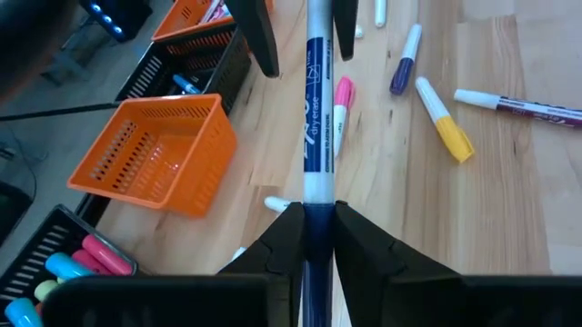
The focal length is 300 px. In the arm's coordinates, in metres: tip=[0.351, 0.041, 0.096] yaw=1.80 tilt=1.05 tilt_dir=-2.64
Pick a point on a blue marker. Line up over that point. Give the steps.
Blue marker: at (313, 118)
Going straight down, the gripper lands at: (320, 217)
Gap right in the image ~ 0.009 m (measured parallel to the ground, though from here the point appears left of the landing spot)
Gap up in the image ~ 0.025 m
Image right, in the arm's axes = (cos(yaw), sin(yaw)) = (cos(1.80), sin(1.80)) = (-0.227, 0.974)
Image up, in the arm's axes = (-sin(yaw), cos(yaw)) = (-0.974, -0.227)
Move = gap right * image right + gap up * image up = 0.009 * (-0.227, 0.974) + 0.025 * (-0.974, -0.227) = (-0.026, 0.003) m
New position = tip + move = (0.351, 0.041) + (-0.026, 0.003) = (0.325, 0.044) m
Length of the move = sqrt((-0.026)**2 + 0.003**2) = 0.026 m
Lined up to begin with (within 0.02 m)? 0.026 >= 0.02, so no
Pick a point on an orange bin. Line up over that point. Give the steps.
Orange bin: at (149, 155)
Going straight down, the gripper lands at: (320, 217)
Gap right in the image ~ -0.241 m
Gap up in the image ~ 0.170 m
Image right, in the arm's axes = (cos(yaw), sin(yaw)) = (cos(1.80), sin(1.80)) = (-0.227, 0.974)
Image up, in the arm's axes = (-sin(yaw), cos(yaw)) = (-0.974, -0.227)
Move = gap right * image right + gap up * image up = -0.241 * (-0.227, 0.974) + 0.170 * (-0.974, -0.227) = (-0.111, -0.273) m
New position = tip + move = (0.351, 0.041) + (-0.111, -0.273) = (0.240, -0.232) m
Length of the move = sqrt((-0.111)**2 + (-0.273)**2) = 0.295 m
Lined up to begin with (within 0.02 m)? 0.295 >= 0.02, so no
